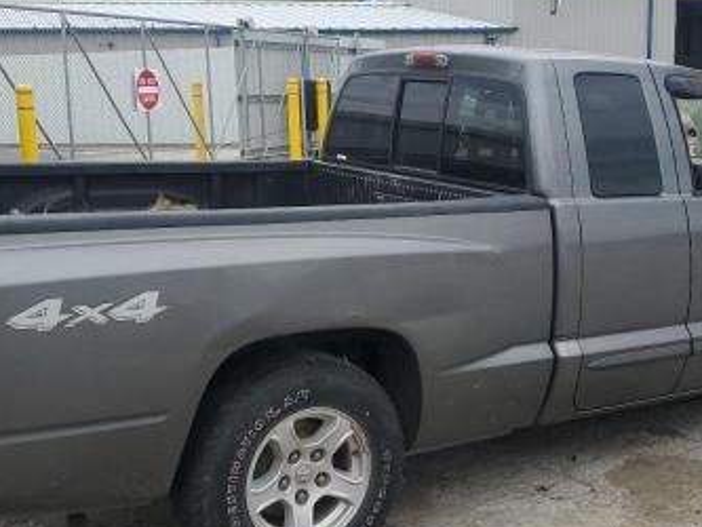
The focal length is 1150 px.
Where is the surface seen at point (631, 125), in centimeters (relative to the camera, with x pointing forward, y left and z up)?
(479, -117, 57)

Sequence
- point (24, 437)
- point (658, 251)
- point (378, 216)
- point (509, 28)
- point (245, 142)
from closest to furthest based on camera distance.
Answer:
1. point (24, 437)
2. point (378, 216)
3. point (658, 251)
4. point (245, 142)
5. point (509, 28)

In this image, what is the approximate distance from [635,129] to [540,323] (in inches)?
38.7

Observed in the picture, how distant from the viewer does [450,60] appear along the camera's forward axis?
5023 mm

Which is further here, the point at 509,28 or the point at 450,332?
the point at 509,28

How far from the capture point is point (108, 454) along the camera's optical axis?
3494mm

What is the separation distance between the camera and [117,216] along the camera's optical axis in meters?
3.49

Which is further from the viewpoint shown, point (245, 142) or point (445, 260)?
point (245, 142)

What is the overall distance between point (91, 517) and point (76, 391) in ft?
4.89

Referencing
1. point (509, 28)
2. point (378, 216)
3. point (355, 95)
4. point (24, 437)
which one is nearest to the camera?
point (24, 437)

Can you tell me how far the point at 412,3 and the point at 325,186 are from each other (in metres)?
41.1

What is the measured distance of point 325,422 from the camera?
12.9 ft

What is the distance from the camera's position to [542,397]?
4.52 metres

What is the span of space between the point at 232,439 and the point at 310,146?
1552 centimetres

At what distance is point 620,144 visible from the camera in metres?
4.73

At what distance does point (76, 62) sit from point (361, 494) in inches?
843

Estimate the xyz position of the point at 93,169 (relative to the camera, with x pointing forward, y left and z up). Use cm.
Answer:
(550, 121, 44)

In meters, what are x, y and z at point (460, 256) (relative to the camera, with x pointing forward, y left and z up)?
(4.15, -0.39, 0.03)

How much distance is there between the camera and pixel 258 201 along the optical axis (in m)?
5.92

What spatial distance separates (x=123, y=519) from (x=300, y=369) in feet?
4.25

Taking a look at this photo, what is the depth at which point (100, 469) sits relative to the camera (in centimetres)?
350

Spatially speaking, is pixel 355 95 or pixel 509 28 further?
pixel 509 28

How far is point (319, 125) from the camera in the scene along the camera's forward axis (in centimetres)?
1845
